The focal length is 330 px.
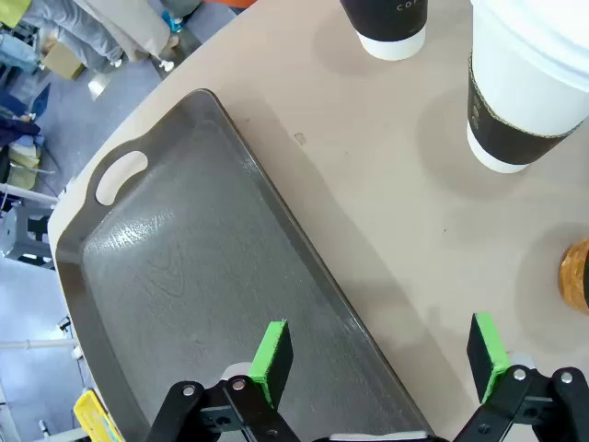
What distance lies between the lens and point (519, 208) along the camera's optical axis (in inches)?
8.19

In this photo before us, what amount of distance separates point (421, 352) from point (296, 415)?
11.3 centimetres

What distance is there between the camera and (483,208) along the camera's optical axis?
21.8 centimetres

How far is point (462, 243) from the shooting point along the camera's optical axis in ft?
0.726

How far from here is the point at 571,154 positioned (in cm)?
19.4

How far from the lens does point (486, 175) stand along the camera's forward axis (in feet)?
0.723

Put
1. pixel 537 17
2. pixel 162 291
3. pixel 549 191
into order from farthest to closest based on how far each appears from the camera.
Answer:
pixel 162 291, pixel 549 191, pixel 537 17

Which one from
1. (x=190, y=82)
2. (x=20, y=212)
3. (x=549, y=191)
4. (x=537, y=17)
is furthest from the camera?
(x=20, y=212)

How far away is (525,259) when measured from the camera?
0.663 ft

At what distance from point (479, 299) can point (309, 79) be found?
23.2cm

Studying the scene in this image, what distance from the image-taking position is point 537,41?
75 millimetres

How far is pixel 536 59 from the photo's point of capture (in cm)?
8.1

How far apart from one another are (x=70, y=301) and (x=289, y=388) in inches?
10.90

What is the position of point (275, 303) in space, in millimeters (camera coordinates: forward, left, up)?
(263, 15, -62)

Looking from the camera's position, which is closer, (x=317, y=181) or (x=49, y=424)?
(x=317, y=181)

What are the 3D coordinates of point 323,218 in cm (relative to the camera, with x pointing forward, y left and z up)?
(26.1, -2.3, 0.6)

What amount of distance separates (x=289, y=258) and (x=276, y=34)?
8.92 inches

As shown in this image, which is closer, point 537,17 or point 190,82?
point 537,17

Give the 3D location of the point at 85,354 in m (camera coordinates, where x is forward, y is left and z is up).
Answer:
(0.305, 0.235, -0.144)

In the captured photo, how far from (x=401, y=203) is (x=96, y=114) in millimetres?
2181

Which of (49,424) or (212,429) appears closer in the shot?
(212,429)

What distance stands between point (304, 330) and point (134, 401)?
0.714 feet

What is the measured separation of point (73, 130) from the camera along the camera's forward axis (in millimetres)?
1891
